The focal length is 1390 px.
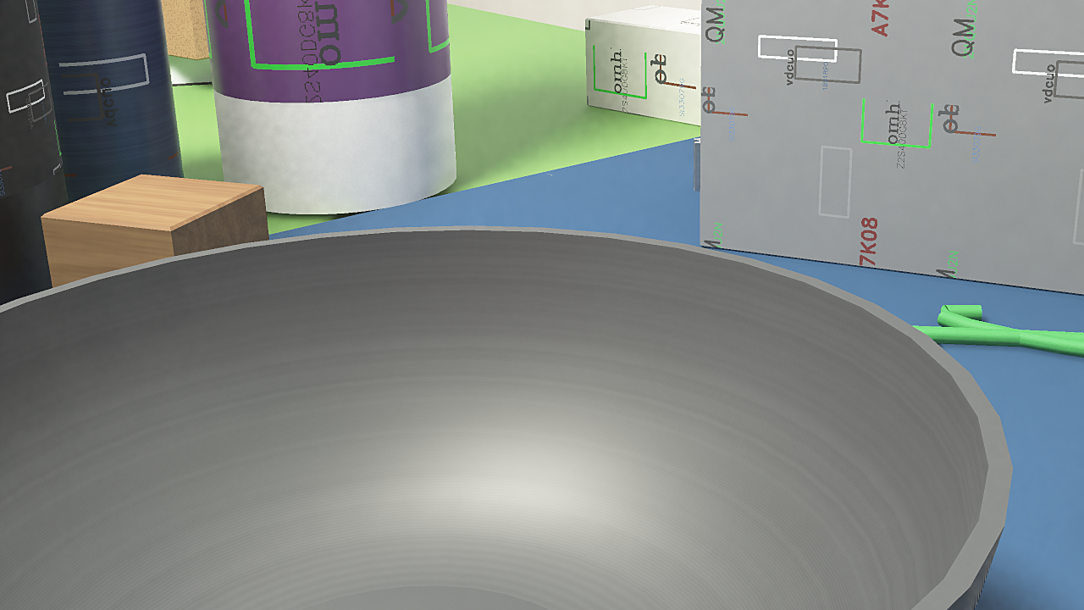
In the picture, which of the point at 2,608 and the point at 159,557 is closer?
the point at 2,608

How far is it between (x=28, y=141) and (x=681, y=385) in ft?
0.703

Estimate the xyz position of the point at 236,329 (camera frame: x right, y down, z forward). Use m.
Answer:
(-0.061, 0.005, 0.277)

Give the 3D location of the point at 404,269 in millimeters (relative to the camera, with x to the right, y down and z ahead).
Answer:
(-28, -7, 285)

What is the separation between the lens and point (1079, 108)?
1.234 feet

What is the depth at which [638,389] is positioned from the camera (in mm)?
271

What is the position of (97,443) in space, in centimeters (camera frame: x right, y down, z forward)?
(-8.2, 2.6, 25.7)

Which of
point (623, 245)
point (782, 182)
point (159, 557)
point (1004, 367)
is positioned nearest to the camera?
point (159, 557)

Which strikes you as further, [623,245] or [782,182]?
[782,182]

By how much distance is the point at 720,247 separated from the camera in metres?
0.441

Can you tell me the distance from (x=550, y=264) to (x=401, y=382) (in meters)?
0.038

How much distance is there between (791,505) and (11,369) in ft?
0.458

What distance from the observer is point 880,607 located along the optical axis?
0.203 meters

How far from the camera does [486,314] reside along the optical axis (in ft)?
0.932

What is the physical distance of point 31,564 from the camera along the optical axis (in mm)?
236

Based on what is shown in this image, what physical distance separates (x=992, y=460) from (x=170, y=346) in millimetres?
158

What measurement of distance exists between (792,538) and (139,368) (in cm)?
12.6

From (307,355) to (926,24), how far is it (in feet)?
0.680

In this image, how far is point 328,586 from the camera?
255mm

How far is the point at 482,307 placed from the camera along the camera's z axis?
0.284m

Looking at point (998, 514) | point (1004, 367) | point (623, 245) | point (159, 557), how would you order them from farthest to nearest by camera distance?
point (1004, 367)
point (623, 245)
point (159, 557)
point (998, 514)

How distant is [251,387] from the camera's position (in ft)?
0.907
